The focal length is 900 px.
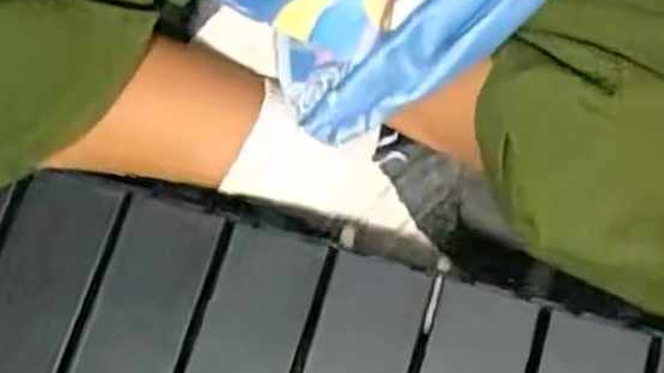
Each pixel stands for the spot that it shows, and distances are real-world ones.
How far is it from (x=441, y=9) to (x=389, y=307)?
15.9cm

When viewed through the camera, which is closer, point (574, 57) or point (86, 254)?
point (574, 57)

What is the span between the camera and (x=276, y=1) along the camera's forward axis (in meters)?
0.506

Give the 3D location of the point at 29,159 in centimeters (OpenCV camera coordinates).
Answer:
(-15.9, -1.5, 49.7)

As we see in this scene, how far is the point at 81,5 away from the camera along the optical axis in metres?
0.486

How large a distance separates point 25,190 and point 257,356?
157 millimetres

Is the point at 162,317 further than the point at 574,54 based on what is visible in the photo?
Yes

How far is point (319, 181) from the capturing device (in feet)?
1.775

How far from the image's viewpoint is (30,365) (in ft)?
1.614

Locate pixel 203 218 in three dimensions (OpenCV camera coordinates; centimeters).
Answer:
(-6.8, 1.7, 49.9)

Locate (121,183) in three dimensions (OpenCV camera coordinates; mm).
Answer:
(-114, -3, 510)

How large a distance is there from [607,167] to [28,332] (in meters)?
0.312

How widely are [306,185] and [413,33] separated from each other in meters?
0.123

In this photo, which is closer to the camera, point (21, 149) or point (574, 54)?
point (574, 54)

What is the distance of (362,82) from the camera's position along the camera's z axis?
0.492m

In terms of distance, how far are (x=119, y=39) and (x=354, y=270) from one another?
0.177 m

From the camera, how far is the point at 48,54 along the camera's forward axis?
1.591 ft

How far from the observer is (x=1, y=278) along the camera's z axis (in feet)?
1.653

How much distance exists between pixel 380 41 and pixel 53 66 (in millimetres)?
172

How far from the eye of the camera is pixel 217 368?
48.0 centimetres

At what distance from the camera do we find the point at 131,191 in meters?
0.508
